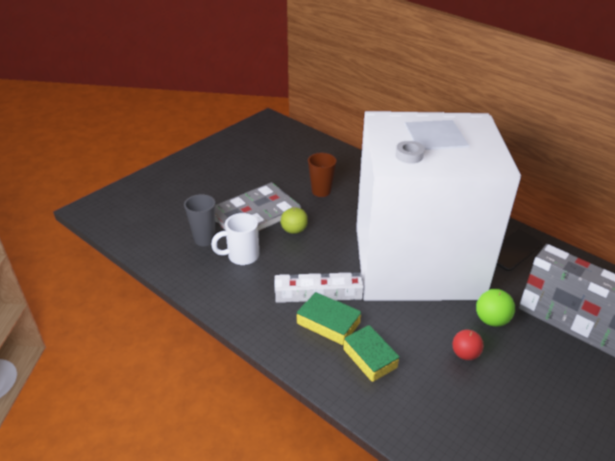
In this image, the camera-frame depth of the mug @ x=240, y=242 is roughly 1.35 meters.
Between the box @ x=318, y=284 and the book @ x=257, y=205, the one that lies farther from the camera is the book.
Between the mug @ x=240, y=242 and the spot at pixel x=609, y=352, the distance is 0.82 meters.
